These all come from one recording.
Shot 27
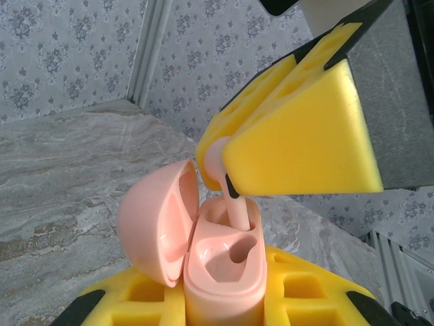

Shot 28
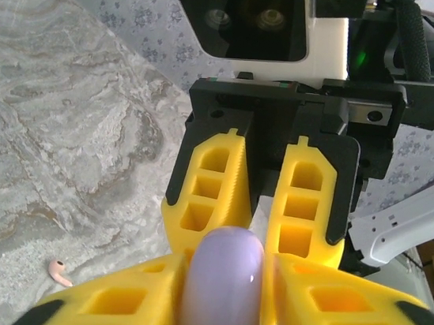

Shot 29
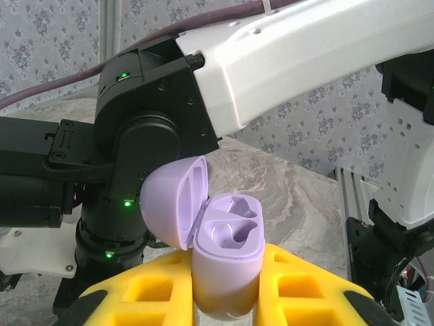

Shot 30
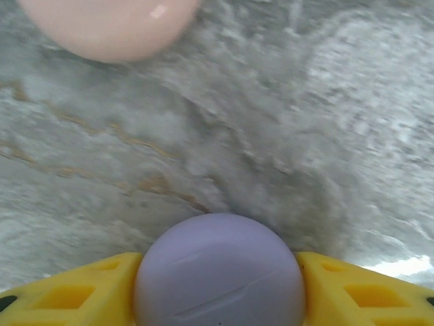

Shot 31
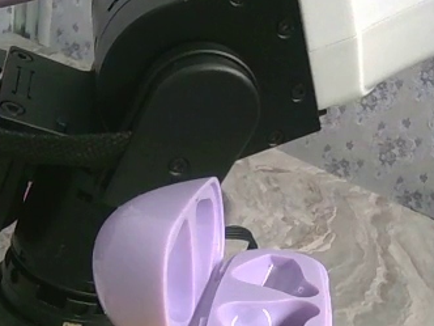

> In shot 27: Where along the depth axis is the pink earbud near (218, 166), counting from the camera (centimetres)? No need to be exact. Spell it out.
eight centimetres
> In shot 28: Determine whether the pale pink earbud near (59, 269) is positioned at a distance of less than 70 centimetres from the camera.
yes
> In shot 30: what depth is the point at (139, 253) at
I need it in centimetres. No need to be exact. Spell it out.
nine centimetres
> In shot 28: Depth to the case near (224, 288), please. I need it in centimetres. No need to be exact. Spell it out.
seven centimetres
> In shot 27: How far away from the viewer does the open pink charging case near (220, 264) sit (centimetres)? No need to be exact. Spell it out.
seven centimetres
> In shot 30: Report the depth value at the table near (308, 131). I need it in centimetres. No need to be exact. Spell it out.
nine centimetres
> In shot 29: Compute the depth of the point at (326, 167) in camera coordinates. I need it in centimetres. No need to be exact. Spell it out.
seventy-five centimetres
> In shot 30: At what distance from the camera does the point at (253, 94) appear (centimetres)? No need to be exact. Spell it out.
nine centimetres
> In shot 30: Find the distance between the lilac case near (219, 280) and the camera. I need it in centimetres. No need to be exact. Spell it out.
seven centimetres
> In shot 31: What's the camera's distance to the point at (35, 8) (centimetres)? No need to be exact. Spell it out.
eighty-three centimetres
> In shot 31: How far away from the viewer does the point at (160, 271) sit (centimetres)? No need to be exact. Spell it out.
eight centimetres
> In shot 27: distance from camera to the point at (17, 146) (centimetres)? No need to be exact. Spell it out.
forty-three centimetres
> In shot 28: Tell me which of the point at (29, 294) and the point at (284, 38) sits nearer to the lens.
the point at (284, 38)
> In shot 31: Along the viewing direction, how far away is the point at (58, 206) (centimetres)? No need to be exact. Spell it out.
eighteen centimetres
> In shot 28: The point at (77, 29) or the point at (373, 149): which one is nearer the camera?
the point at (373, 149)
